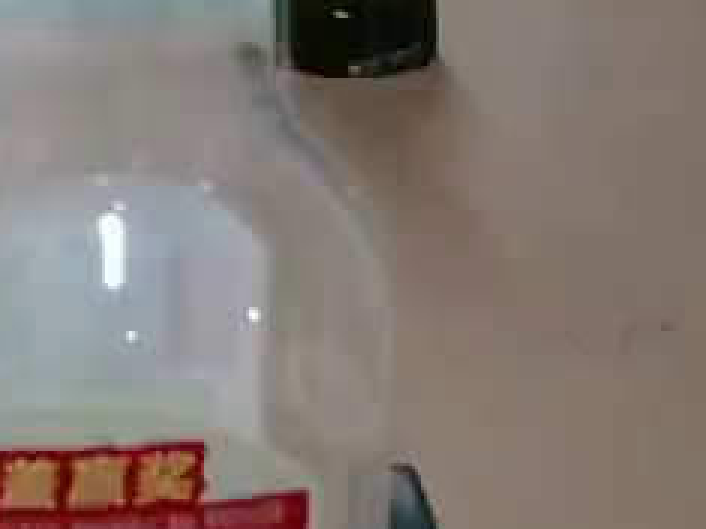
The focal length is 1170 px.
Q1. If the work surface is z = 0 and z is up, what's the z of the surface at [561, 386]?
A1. roughly 0.0 cm

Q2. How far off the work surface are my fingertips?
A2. roughly 8.2 cm

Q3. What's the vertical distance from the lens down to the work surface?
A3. roughly 17.7 cm

